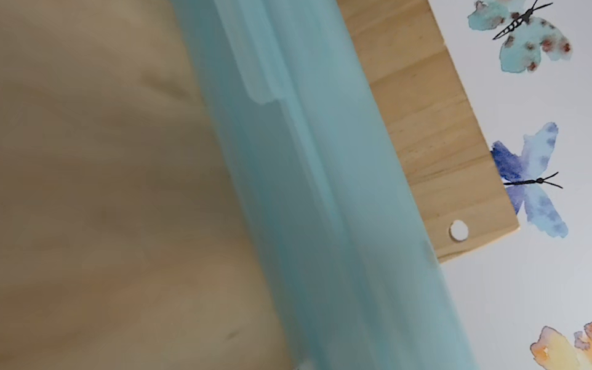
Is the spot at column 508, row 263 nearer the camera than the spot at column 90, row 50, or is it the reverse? the spot at column 90, row 50
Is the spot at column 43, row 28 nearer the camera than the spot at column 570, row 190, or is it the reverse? the spot at column 43, row 28
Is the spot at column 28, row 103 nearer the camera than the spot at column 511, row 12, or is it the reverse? the spot at column 28, row 103
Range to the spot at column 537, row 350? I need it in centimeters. approximately 49.3 cm
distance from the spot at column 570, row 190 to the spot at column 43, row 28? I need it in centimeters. approximately 56.0 cm
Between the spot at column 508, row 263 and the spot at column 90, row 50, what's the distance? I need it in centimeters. approximately 54.9 cm
